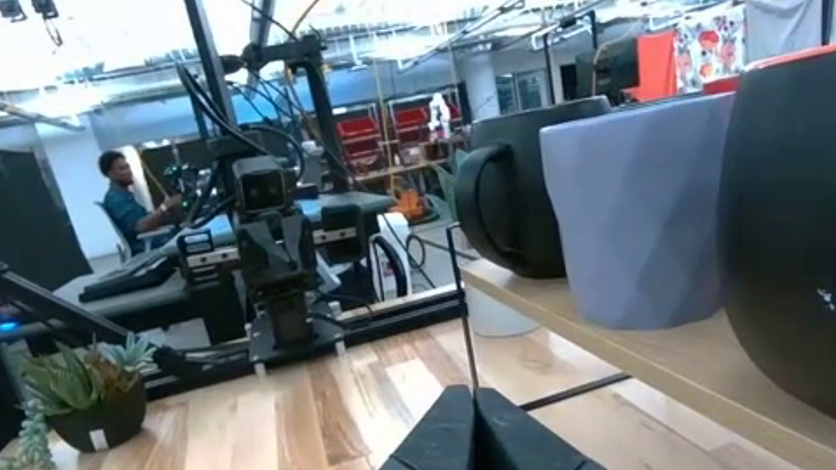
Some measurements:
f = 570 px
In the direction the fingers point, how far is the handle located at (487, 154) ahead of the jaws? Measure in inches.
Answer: 10.1
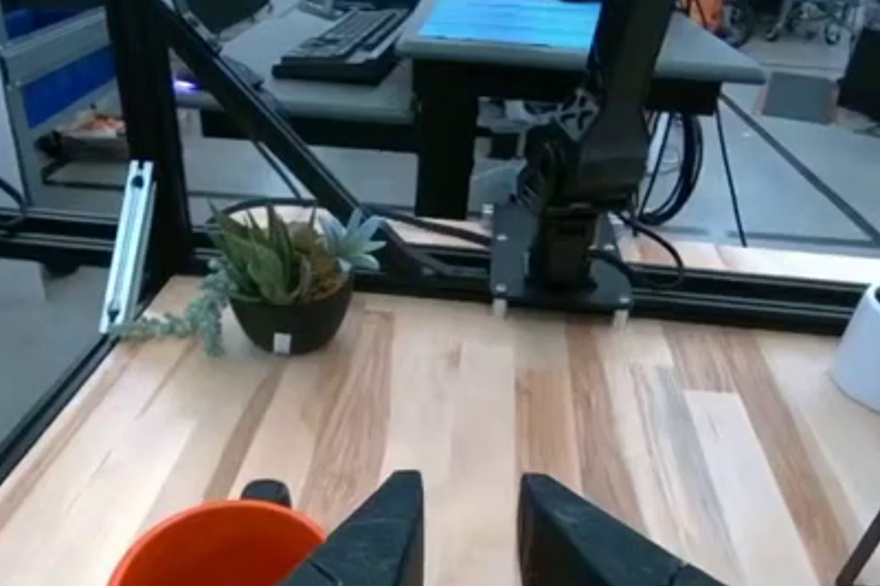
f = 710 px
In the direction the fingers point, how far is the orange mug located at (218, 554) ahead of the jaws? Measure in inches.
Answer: 6.0
